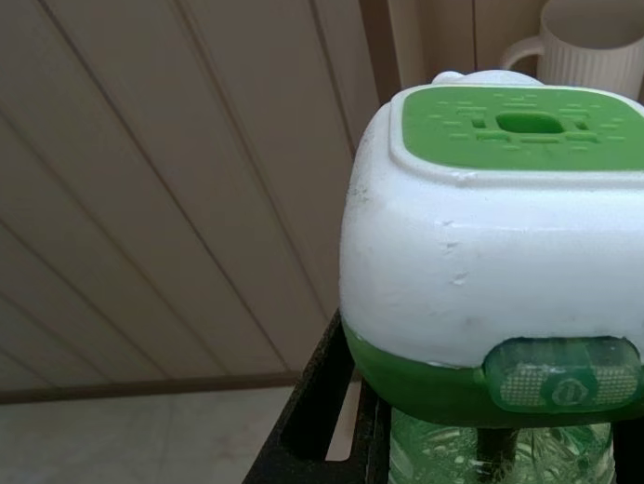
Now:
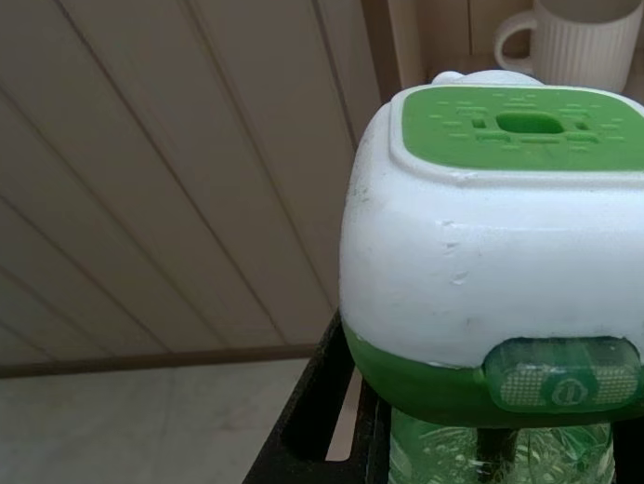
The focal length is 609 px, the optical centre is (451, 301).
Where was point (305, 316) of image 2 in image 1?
[304, 342]
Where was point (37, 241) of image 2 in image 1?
[37, 266]
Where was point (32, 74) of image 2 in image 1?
[34, 100]
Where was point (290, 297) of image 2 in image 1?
[292, 323]
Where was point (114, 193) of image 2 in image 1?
[115, 218]
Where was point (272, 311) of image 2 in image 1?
[274, 337]
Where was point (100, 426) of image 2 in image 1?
[98, 454]
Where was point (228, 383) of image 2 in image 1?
[228, 410]
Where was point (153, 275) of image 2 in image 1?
[154, 300]
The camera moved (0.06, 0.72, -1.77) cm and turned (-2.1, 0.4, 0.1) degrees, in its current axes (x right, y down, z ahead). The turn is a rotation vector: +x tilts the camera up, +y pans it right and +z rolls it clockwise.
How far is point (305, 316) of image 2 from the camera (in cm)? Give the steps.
In image 1: (304, 342)
Lens distortion: small
With the camera's turn undone = (304, 342) rotated by (2.1, -0.4, -0.1) degrees = (300, 320)
Parallax in x = 300 - 305 = -5 px, too small to triangulate
Depth ≈ 120.2 cm
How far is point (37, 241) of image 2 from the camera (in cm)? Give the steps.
In image 1: (37, 266)
Lens distortion: small
With the camera's turn undone = (37, 266) rotated by (2.1, -0.4, -0.1) degrees = (30, 244)
Parallax in x = 30 - 37 = -7 px, too small to triangulate
Depth ≈ 98.9 cm
